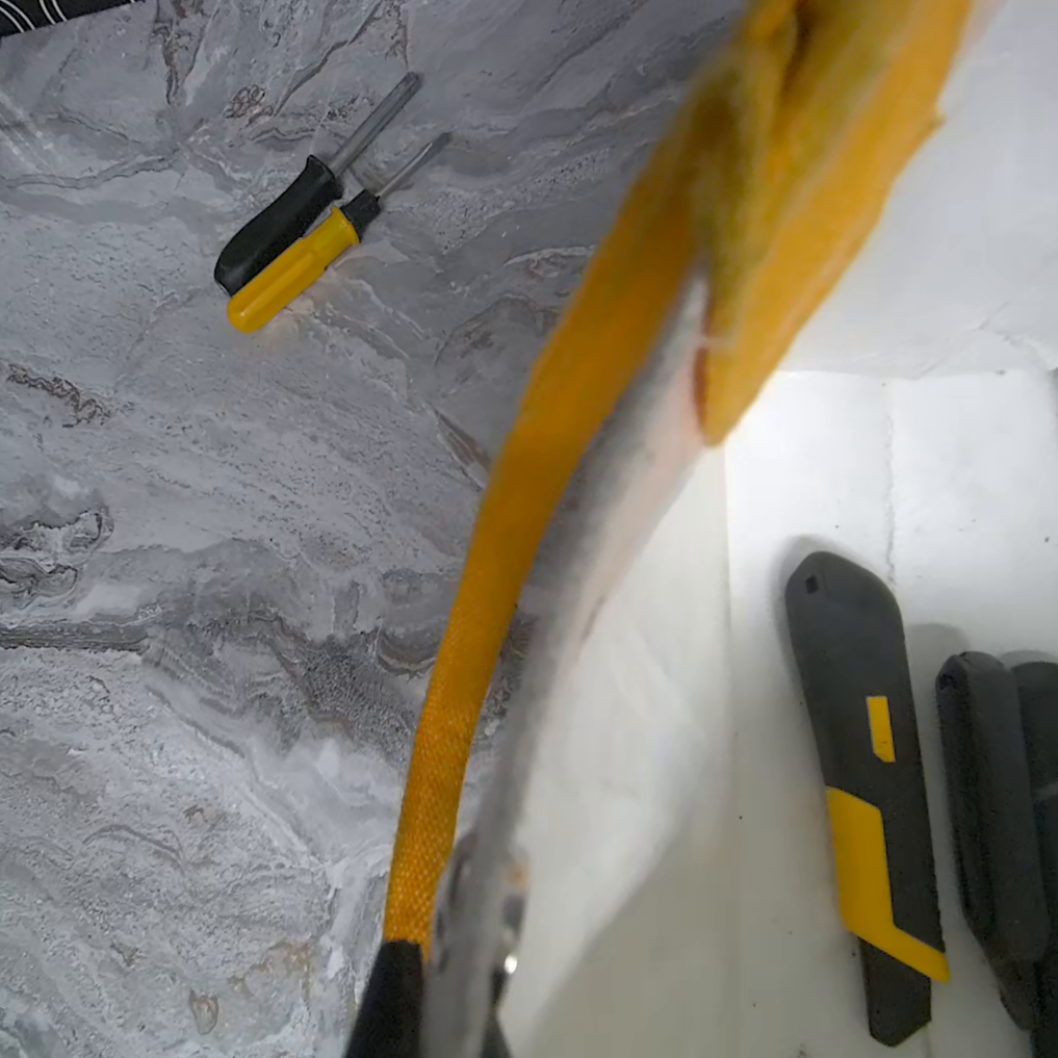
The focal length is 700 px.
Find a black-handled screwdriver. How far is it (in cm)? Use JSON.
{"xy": [313, 192], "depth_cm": 34.8}
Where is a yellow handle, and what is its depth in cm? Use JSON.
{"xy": [299, 266], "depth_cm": 34.4}
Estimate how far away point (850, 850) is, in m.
0.25
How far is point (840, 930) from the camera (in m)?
0.26
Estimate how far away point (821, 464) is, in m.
0.27
